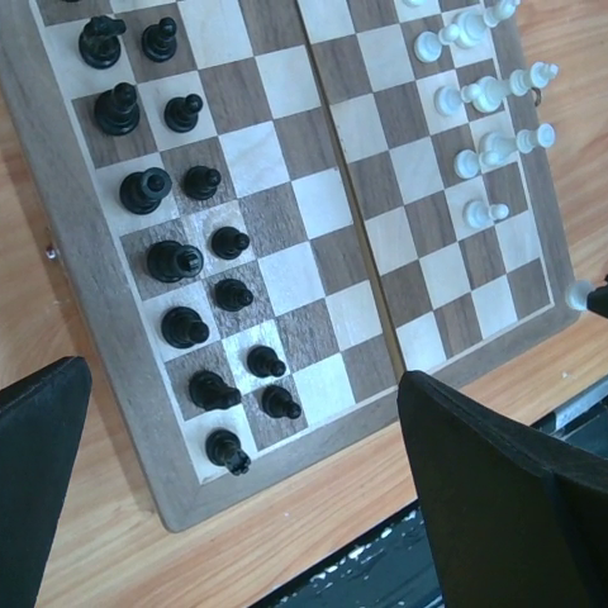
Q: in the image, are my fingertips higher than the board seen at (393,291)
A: No.
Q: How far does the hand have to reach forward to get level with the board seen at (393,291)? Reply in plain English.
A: Something like 0.118 metres.
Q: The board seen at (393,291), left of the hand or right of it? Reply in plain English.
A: Easy: right.
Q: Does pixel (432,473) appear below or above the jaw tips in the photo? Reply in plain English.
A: Pixel (432,473) appears below the jaw tips in the photo.
